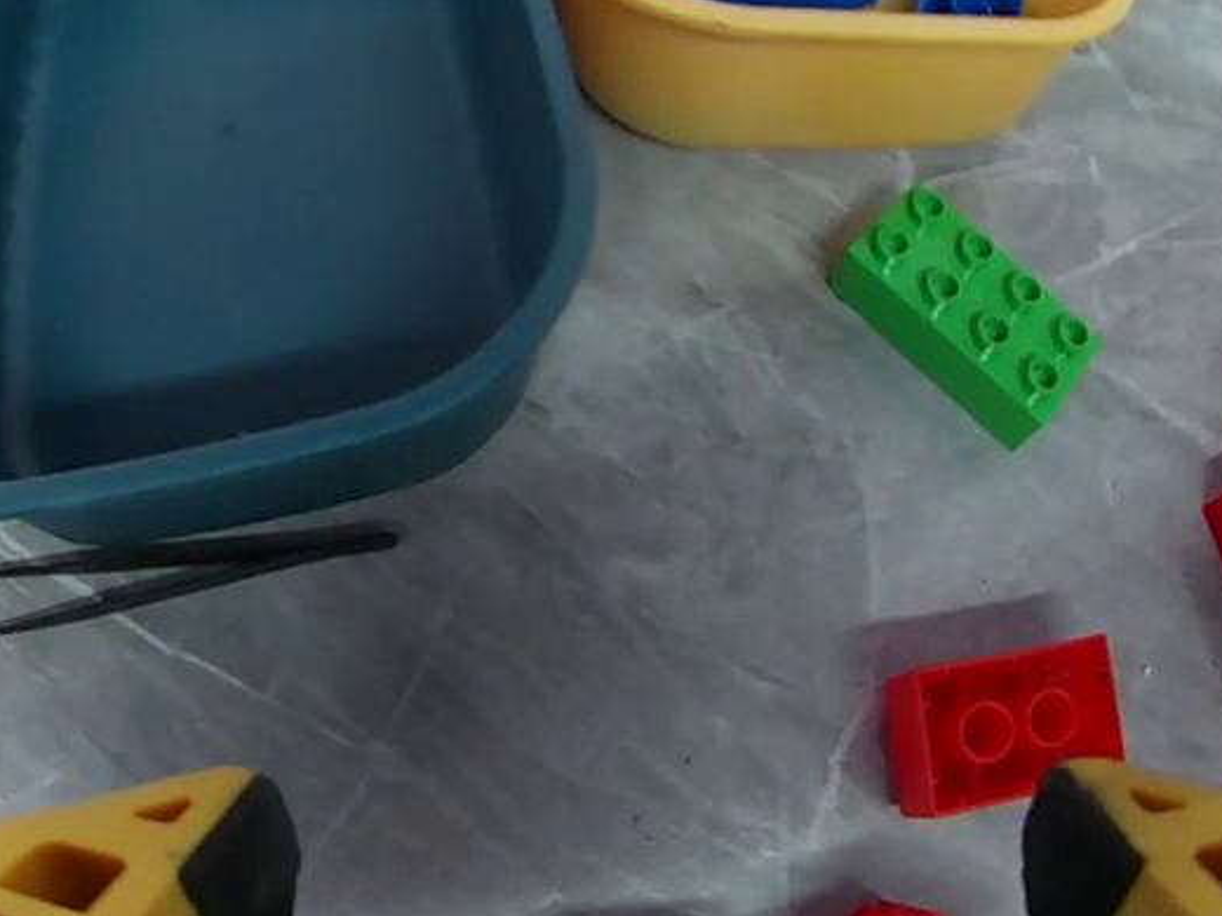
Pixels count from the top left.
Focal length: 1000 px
Query: How far would I have to move to get from the small green brick at (976,325) to the red lego at (976,731) in a straight line? A rough figure will do.
Result: Around 9 cm.
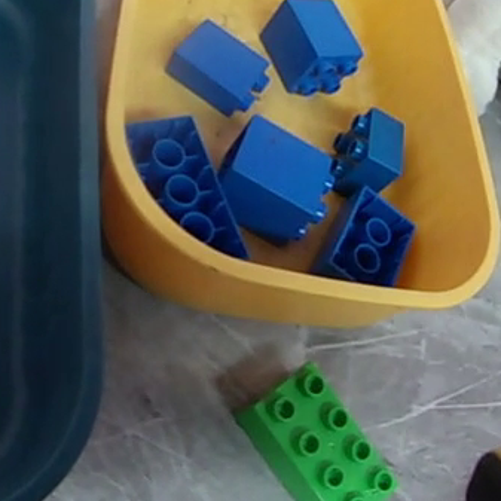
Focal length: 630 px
Query: How far would I have to move to get from the small green brick at (299,427) to the blue brick at (311,46) in a straight line? A rough figure will do.
Result: Around 17 cm.
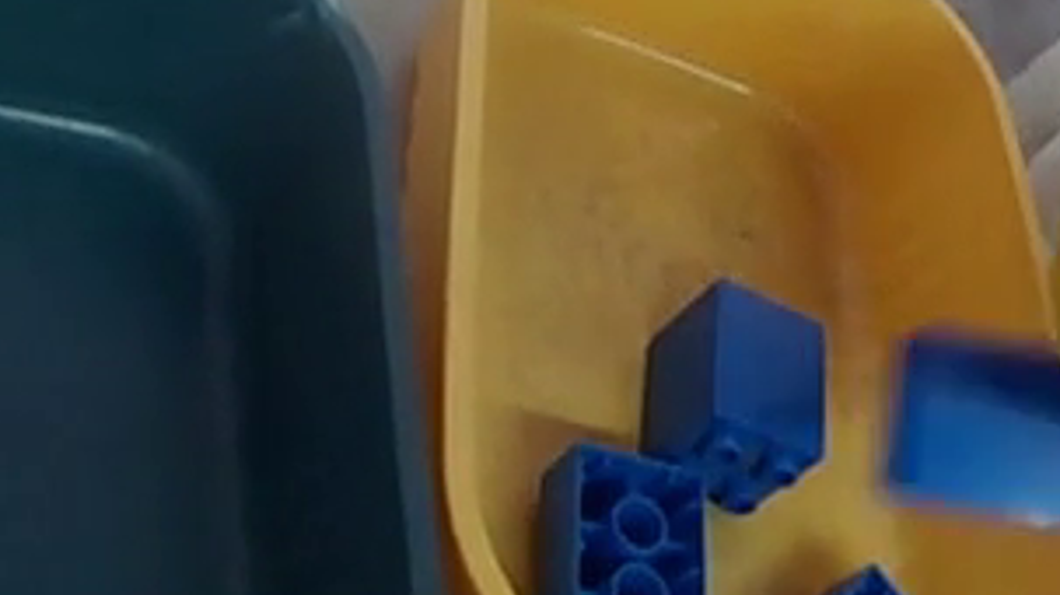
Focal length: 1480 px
Query: How far would I have to move to get from the yellow tray at (683,85) to the blue lego at (732,383) in a straight line? A rough figure will do.
Result: Around 13 cm.
